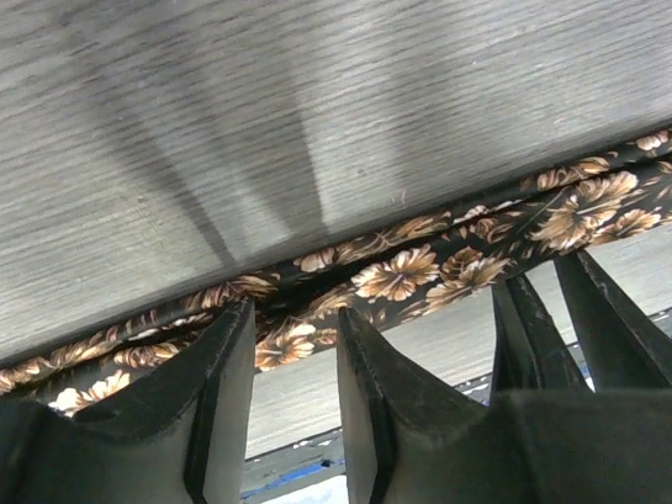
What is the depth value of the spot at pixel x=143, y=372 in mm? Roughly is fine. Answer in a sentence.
From the look of it, the spot at pixel x=143, y=372 is 151 millimeters from the camera.
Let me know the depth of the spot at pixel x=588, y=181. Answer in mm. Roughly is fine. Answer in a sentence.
In camera coordinates, the spot at pixel x=588, y=181 has a depth of 155 millimeters.
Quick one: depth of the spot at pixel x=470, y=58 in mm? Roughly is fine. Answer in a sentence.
In camera coordinates, the spot at pixel x=470, y=58 has a depth of 111 millimeters.
